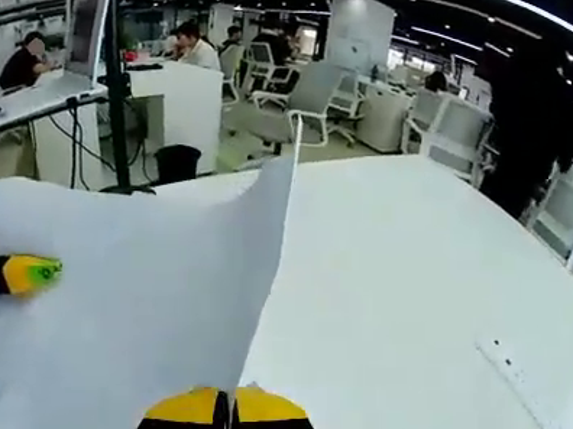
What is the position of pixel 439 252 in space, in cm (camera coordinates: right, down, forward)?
(25.3, 5.3, 45.4)

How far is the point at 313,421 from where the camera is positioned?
20.0cm

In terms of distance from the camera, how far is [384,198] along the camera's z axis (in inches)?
22.29

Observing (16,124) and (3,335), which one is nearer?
(3,335)

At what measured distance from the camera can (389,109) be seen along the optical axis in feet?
10.322

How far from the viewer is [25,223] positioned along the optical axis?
0.199 m

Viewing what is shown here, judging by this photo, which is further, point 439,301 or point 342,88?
point 342,88

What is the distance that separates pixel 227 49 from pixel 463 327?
2.948 metres

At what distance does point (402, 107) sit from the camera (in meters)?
3.185

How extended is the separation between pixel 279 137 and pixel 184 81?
0.699 meters

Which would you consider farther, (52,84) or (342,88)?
(342,88)

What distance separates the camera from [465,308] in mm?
352

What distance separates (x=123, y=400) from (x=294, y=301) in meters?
0.192

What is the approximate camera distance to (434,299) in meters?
0.354

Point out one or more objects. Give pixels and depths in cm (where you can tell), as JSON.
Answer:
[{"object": "white table", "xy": [456, 337], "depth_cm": 30.6}, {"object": "laptop", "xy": [87, 32], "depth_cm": 41.5}, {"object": "papers", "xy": [125, 321]}]

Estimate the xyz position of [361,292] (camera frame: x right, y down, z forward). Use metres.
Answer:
(0.088, 0.087, 0.338)

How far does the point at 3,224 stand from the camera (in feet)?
0.609

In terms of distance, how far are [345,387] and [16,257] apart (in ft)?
0.989
